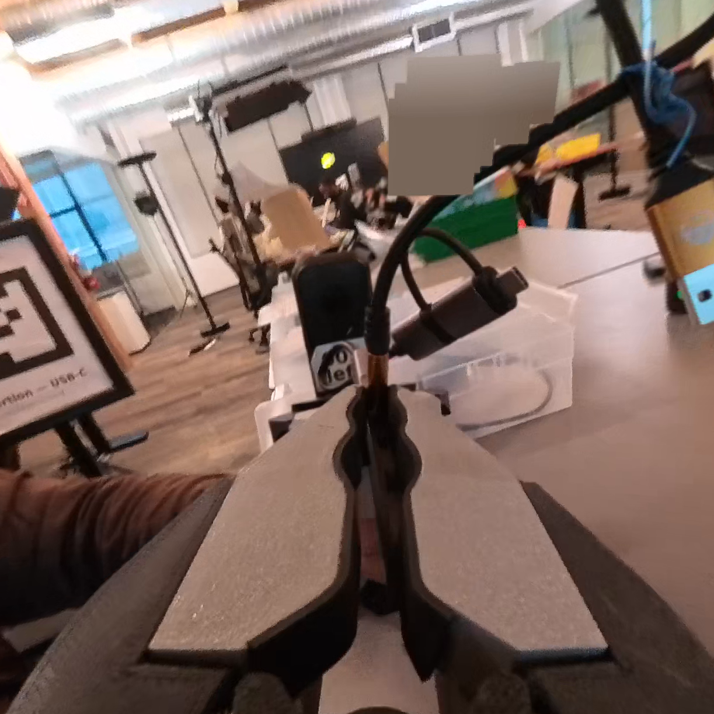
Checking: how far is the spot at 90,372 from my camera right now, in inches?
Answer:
Approximately 29.9in.
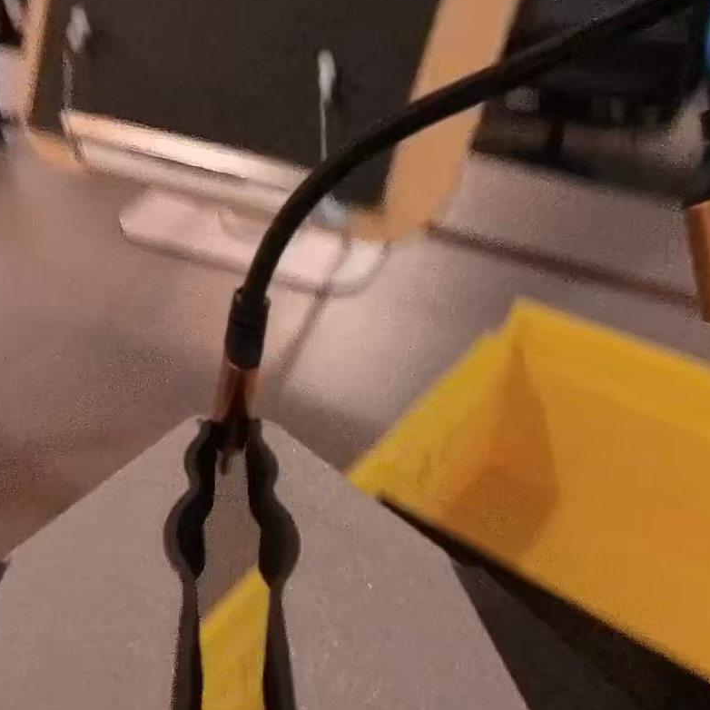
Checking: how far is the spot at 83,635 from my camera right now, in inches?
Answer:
Approximately 2.9in.
